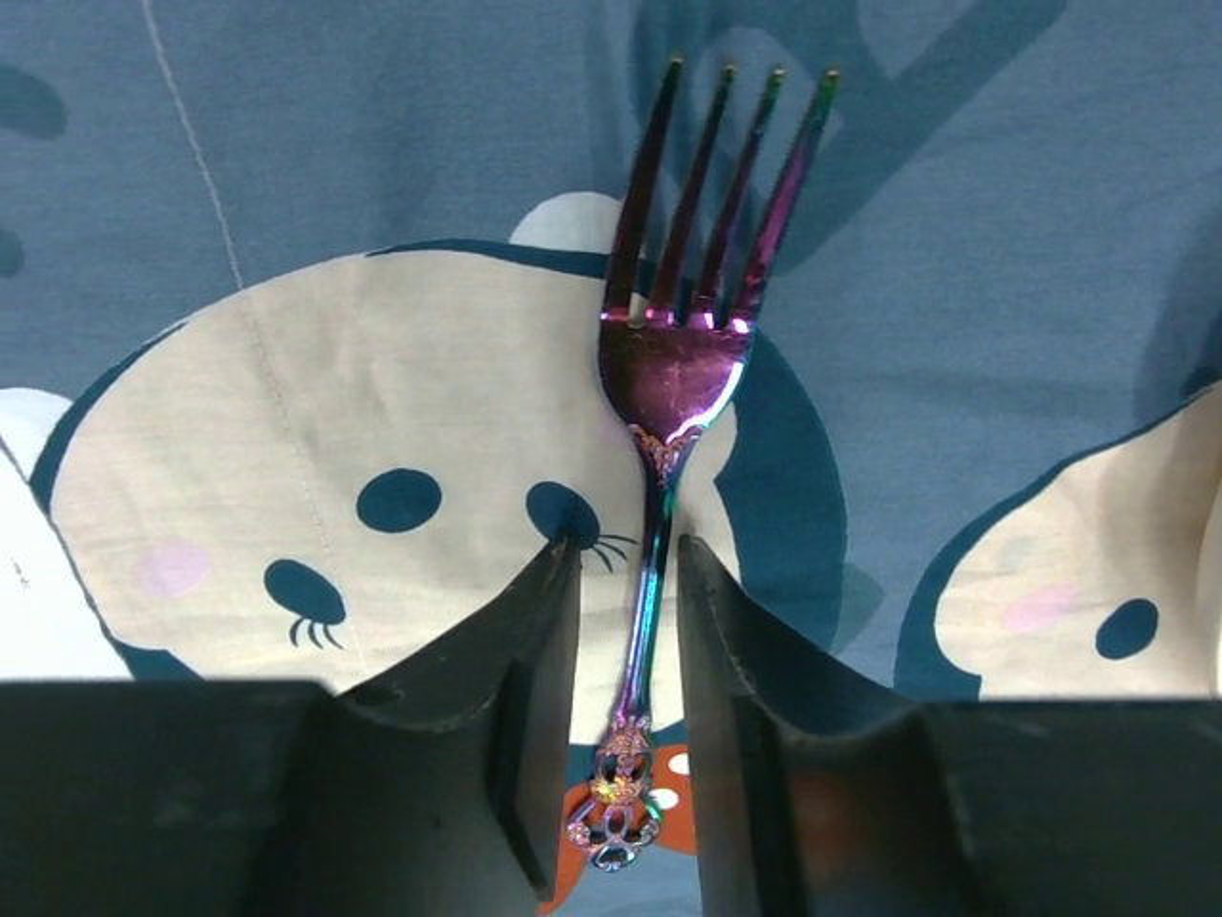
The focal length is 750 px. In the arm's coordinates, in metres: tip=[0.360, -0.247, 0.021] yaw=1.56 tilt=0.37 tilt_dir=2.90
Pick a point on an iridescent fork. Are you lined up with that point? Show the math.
Iridescent fork: pixel (671, 363)
Where the gripper would land: (625, 555)
Error right in the image ~ 0.007 m
Error up in the image ~ 0.045 m
Image right, in the arm's axes = (cos(yaw), sin(yaw)) = (cos(1.56), sin(1.56)) = (0.011, 1.000)
Image up, in the arm's axes = (-sin(yaw), cos(yaw)) = (-1.000, 0.011)
Move = error right * image right + error up * image up = 0.007 * (0.011, 1.000) + 0.045 * (-1.000, 0.011) = (-0.045, 0.007) m
Target = tip + move = (0.360, -0.247) + (-0.045, 0.007) = (0.315, -0.240) m
Distance to move = sqrt((-0.045)**2 + 0.007**2) = 0.046 m
Lined up (within 0.02 m)? 0.046 >= 0.02, so no
